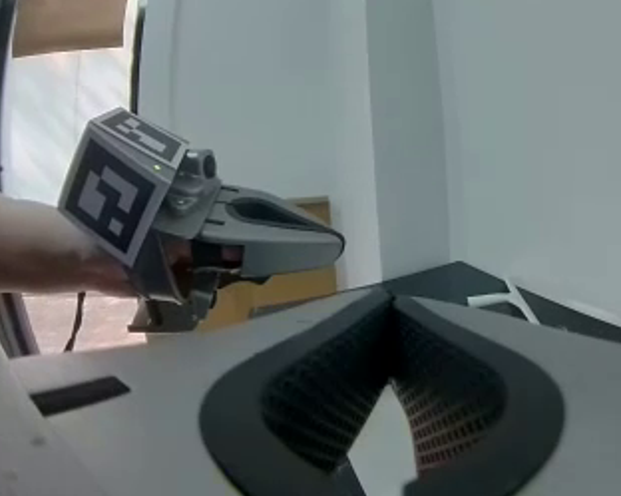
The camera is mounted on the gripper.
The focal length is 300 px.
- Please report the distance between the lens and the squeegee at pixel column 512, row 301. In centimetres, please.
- 46.3 centimetres.
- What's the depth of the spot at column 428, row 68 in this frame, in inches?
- 23.4 inches.
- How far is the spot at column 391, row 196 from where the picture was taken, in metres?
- 0.678 metres.
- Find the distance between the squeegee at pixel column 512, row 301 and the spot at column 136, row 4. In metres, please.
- 1.960 metres.
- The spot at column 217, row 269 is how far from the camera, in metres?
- 0.222 metres.
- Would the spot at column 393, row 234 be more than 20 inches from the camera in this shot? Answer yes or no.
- Yes.
